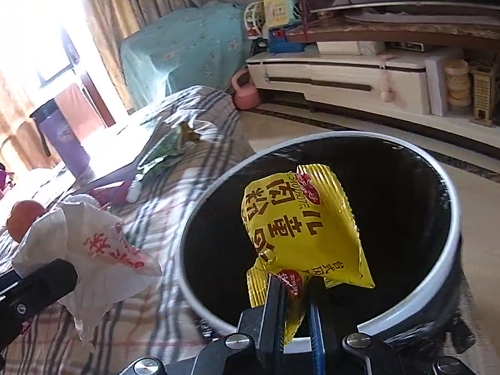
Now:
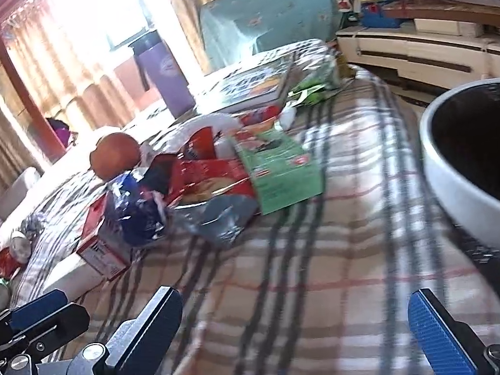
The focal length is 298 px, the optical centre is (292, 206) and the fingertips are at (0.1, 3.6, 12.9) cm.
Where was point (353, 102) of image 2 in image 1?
[183, 173]
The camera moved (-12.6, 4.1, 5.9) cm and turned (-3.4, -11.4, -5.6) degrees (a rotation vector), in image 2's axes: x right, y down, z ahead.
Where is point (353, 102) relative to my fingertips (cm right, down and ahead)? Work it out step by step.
In image 1: (183, 173)
Lens distortion: too large to triangulate
Depth ~ 30.5 cm
Right of the camera ~ 6.6 cm
Down from the camera ~ -11.3 cm
From the fingertips = (right, down, depth) - fingertips = (6.6, -11.3, 30.5) - (0.1, 3.6, 12.9) = (6.5, -14.9, 17.6) cm
Between the fingers? no
